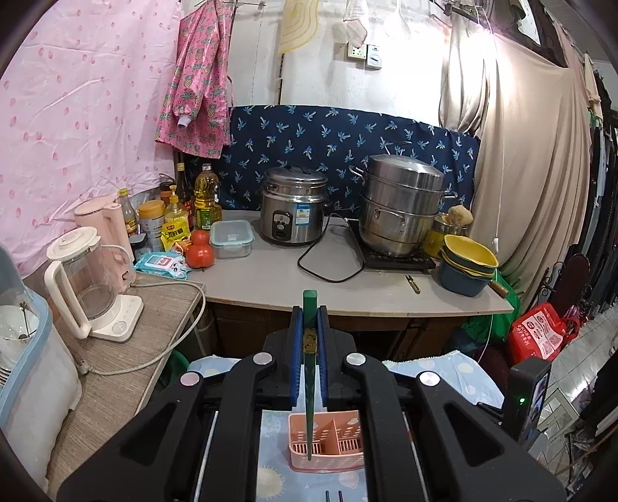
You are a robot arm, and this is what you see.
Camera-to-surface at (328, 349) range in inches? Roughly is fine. 3 inches
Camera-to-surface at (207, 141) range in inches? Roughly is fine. 34 inches
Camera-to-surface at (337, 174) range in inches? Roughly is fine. 40 inches
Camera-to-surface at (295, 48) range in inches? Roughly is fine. 31 inches
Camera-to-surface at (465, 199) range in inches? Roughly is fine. 36 inches
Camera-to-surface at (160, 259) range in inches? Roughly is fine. 25 inches
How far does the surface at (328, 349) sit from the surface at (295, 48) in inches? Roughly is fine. 47 inches
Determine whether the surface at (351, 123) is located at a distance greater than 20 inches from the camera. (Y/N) Y
